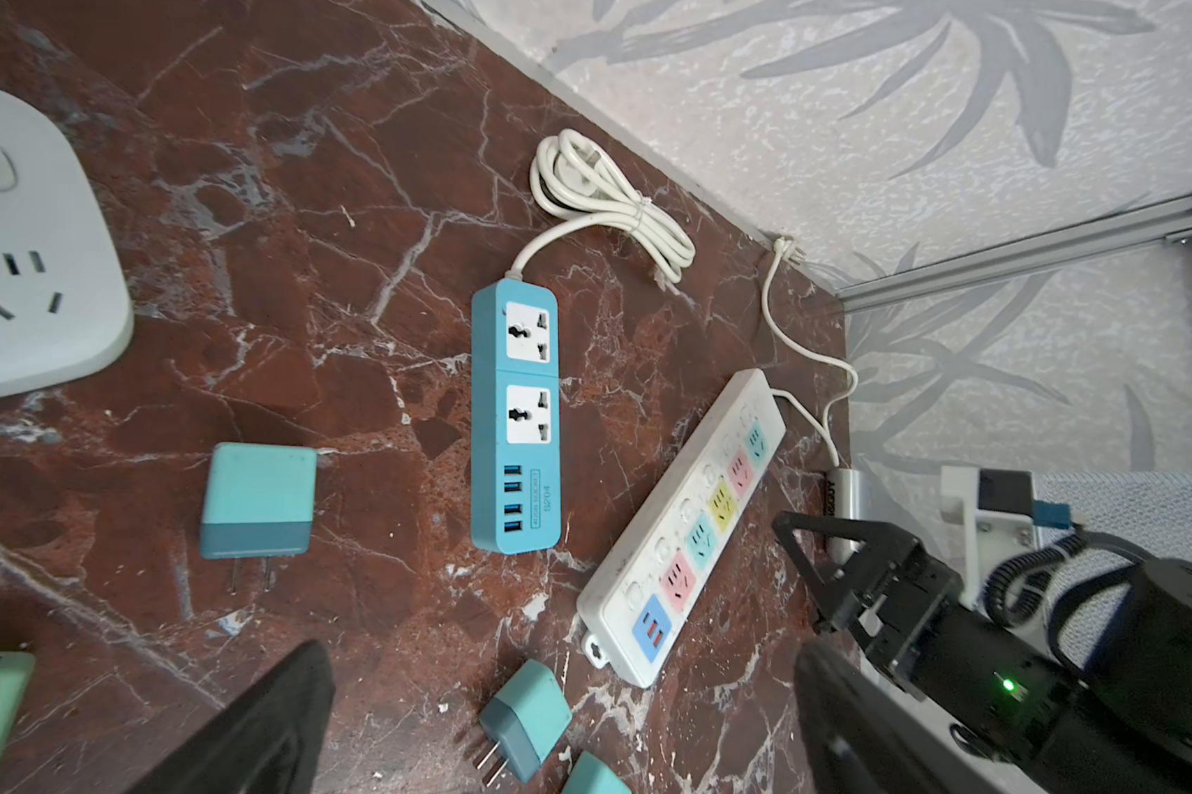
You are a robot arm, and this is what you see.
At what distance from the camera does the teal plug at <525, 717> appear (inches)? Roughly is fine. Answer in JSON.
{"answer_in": 11}
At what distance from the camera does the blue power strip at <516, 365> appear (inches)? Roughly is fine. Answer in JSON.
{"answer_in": 12}
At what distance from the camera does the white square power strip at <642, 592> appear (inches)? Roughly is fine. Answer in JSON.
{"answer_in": 14}
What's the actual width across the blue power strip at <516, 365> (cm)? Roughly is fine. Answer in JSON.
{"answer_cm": 6}
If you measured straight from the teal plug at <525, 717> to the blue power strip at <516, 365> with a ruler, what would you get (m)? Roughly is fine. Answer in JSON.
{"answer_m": 0.20}
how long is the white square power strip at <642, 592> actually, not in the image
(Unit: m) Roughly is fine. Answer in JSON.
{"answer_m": 0.30}
